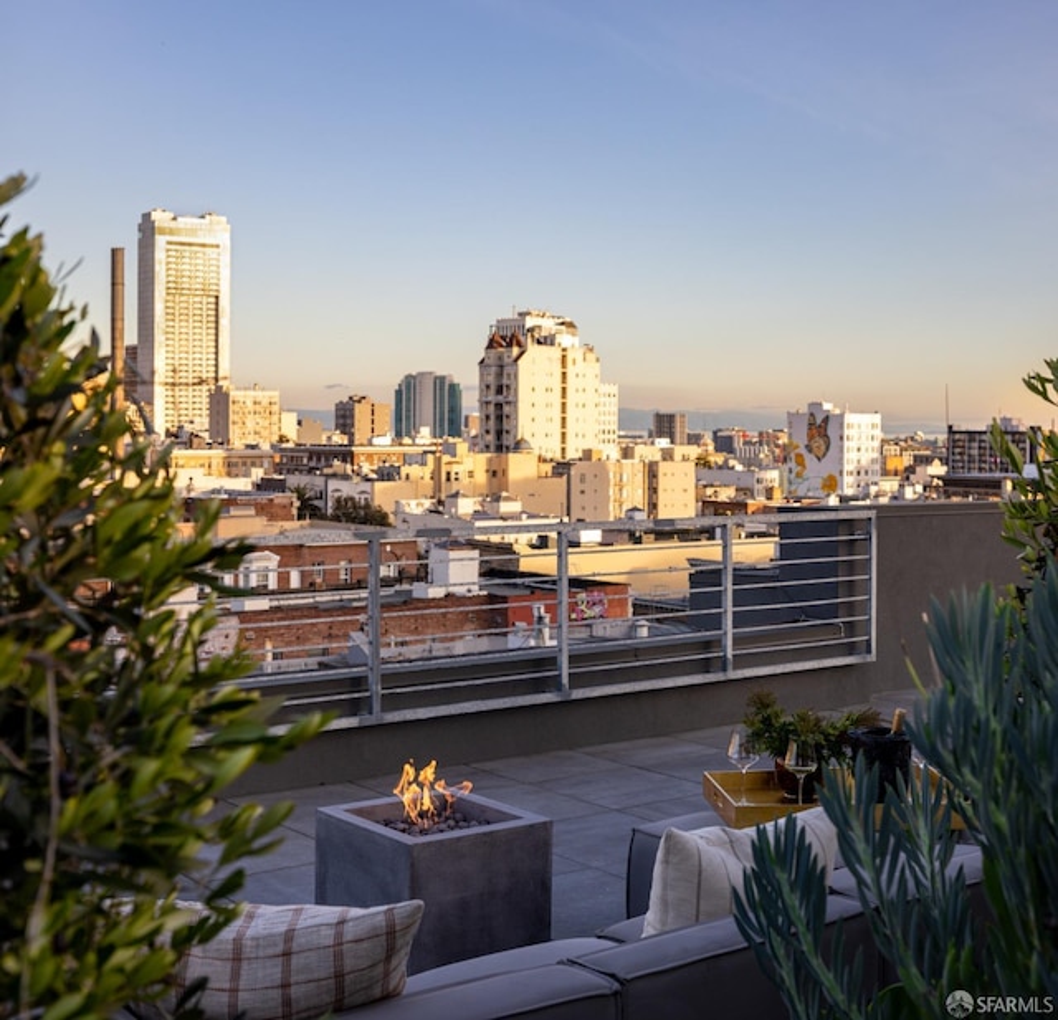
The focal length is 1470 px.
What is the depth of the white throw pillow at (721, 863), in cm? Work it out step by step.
Edges: (651, 884), (837, 839)
Real size ≈ 35.3 cm
Size in the image = √((837 − 651)² + (884 − 839)²) = 191 px
Depth = focal length × real size / size in the image = 1470 × 35.3 / 191 = 271.7 cm
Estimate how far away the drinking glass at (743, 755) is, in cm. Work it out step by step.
Edges: (731, 734), (755, 764)
Real size ≈ 11.0 cm
Size in the image = √((755 − 731)² + (764 − 734)²) = 38 px
Depth = focal length × real size / size in the image = 1470 × 11.0 / 38 = 425.5 cm
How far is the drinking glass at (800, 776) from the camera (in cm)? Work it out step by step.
Edges: (791, 739), (799, 806)
Real size ≈ 18.4 cm
Size in the image = √((799 − 791)² + (806 − 739)²) = 67 px
Depth = focal length × real size / size in the image = 1470 × 18.4 / 67 = 403.7 cm
